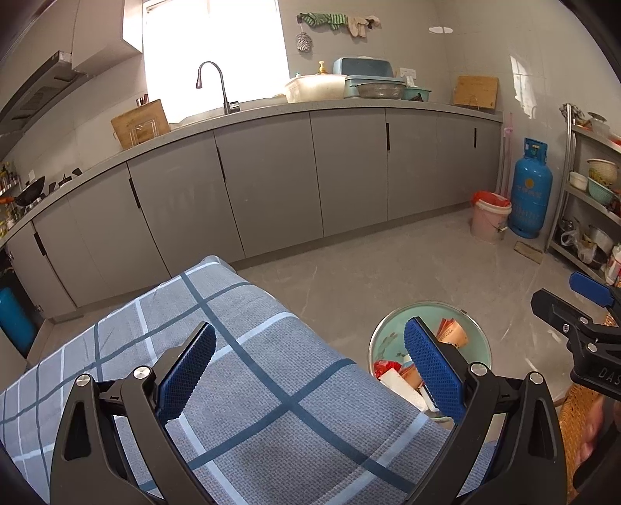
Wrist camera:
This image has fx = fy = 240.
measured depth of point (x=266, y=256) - 50.0 in
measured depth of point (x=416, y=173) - 49.4 in
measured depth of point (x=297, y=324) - 11.6 in
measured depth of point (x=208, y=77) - 43.7 in
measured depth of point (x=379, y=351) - 17.2 in
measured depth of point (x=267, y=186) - 41.7 in
